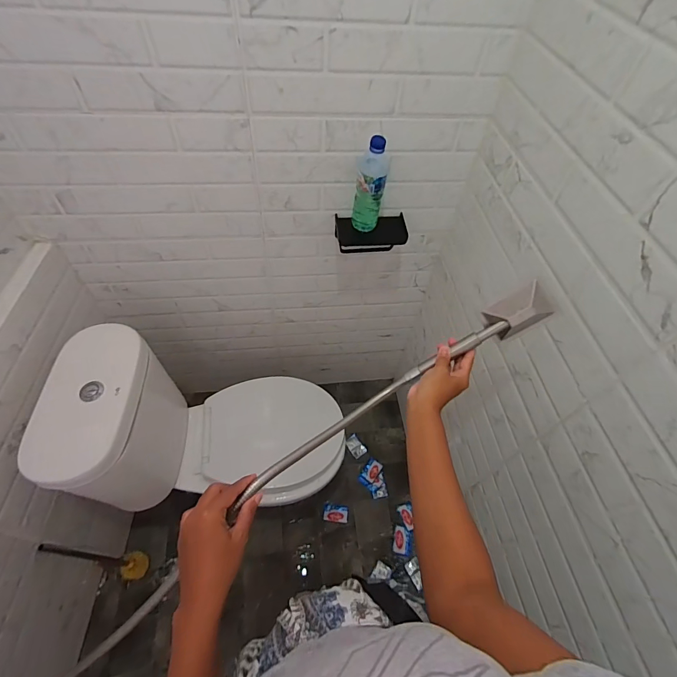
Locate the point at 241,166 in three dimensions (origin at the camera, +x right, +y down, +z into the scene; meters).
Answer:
(-0.213, -0.375, 0.810)

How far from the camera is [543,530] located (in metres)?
0.696

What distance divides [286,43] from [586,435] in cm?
81.9

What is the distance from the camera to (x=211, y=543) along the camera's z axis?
36.9cm

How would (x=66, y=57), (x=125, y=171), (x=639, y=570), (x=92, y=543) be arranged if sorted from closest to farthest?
(x=639, y=570)
(x=66, y=57)
(x=125, y=171)
(x=92, y=543)

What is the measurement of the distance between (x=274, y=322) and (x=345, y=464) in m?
0.620

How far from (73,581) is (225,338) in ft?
2.601

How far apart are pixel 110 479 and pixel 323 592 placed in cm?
60.2

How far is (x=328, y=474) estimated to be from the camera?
1.073 metres

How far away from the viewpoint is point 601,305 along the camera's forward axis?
532mm

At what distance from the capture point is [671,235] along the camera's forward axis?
0.431 meters

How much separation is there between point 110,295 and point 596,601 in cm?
127.6

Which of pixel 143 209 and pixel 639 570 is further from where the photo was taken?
pixel 143 209

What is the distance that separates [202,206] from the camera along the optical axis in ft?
2.899

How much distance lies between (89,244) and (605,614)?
127.0 centimetres

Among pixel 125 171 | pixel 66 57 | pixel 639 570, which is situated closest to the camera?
pixel 639 570

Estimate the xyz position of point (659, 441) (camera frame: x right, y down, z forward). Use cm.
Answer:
(40.0, 12.9, 46.1)

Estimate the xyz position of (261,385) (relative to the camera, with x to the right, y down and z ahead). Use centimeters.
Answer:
(-22.8, 13.9, 110.0)

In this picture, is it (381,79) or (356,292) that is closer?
(381,79)

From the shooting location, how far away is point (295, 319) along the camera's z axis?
127.0 cm

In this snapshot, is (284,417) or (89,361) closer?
(89,361)

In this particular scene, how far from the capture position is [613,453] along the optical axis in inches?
20.86

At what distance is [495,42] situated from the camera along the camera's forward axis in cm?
67.2
